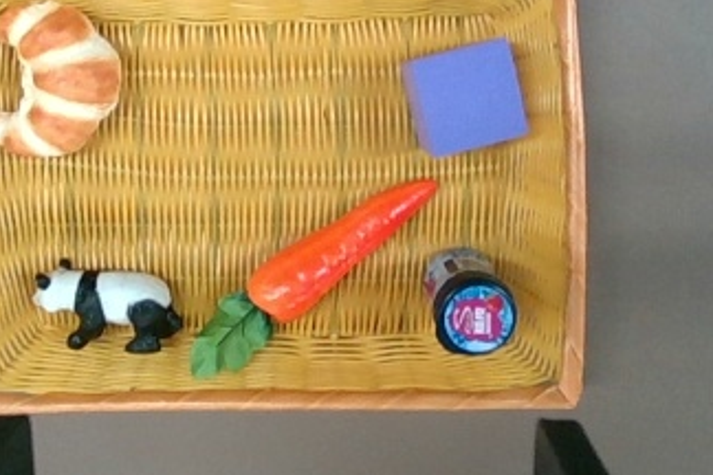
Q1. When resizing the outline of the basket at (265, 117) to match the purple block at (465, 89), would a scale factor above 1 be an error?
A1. Yes

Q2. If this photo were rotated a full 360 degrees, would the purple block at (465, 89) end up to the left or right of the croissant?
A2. Right

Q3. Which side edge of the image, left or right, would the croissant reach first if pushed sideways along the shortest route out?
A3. Left

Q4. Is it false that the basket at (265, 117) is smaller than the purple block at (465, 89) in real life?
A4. Yes

